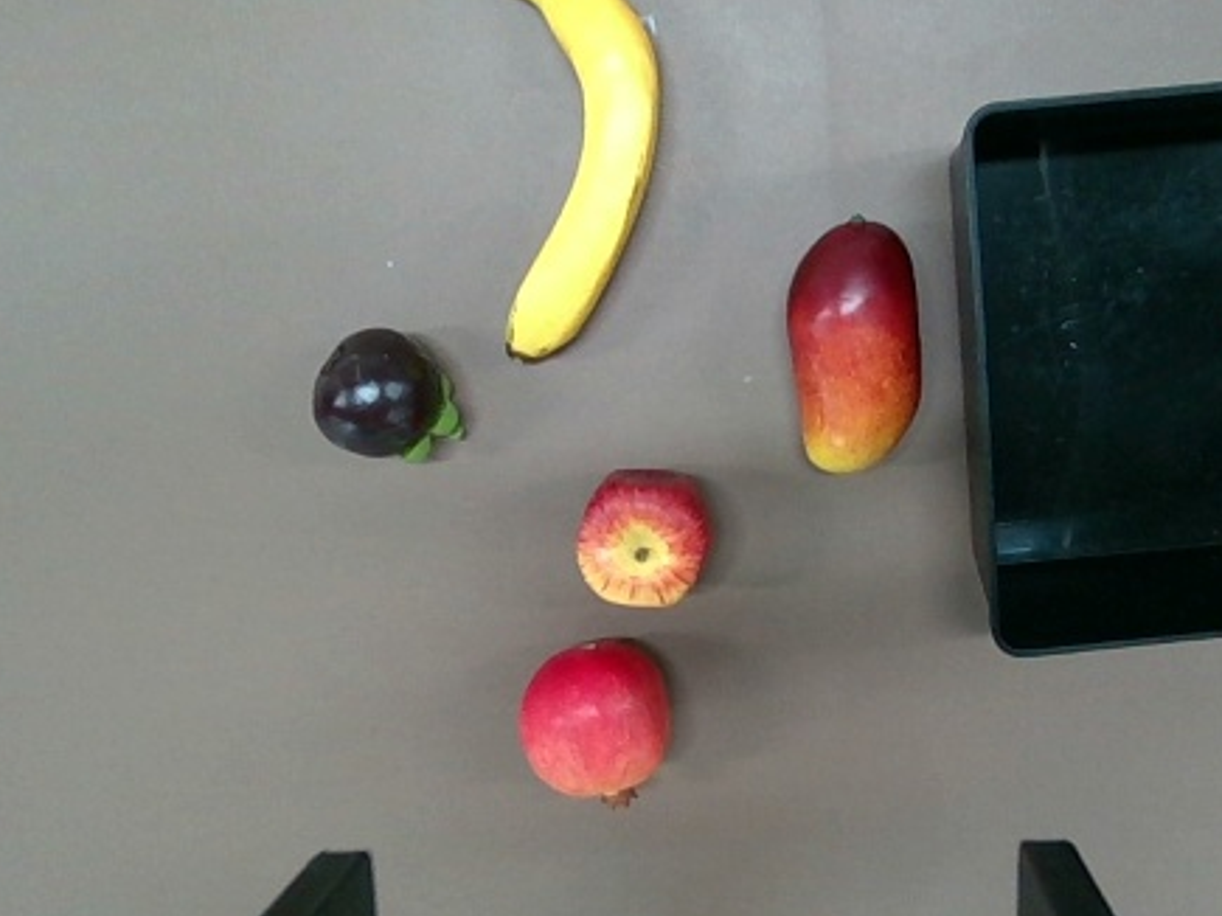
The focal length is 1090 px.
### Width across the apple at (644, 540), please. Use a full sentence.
A gripper closing on the apple at (644, 540) needs an opening of about 6 centimeters.

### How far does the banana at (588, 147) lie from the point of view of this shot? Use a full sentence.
Measured from the camera, the banana at (588, 147) is 50 centimeters away.

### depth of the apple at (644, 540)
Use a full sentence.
From the lens, the apple at (644, 540) is about 52 centimeters away.

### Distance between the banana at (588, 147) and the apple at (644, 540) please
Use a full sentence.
The segment joining the banana at (588, 147) and the apple at (644, 540) has a length of 18 centimeters.

